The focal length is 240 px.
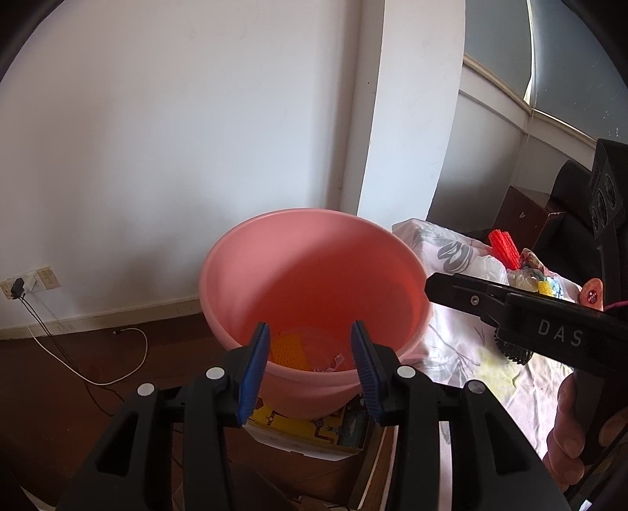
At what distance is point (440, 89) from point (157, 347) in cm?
111.6

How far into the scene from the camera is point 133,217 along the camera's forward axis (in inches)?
19.60

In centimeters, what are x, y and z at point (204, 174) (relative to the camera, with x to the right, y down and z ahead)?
(-26.2, -22.4, 51.4)

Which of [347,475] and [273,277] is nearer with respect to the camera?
[273,277]

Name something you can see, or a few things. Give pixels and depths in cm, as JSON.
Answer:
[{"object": "floral pink cloth", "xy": [463, 342], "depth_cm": 21.0}]

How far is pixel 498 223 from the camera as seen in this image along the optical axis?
0.654m

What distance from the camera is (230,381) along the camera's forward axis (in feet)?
0.250

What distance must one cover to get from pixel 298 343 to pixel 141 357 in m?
0.610

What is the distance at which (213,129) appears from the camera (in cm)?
45.4

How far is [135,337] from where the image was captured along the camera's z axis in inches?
25.64

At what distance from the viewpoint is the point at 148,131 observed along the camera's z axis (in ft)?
1.274

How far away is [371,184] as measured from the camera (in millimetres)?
567

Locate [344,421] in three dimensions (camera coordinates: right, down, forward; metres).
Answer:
(0.049, 0.236, 0.317)

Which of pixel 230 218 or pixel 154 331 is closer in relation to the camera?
pixel 230 218

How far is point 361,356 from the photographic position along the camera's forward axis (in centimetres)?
9.7

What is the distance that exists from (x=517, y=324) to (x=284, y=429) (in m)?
0.349

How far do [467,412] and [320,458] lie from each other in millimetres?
590

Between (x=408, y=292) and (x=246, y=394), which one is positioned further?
(x=408, y=292)
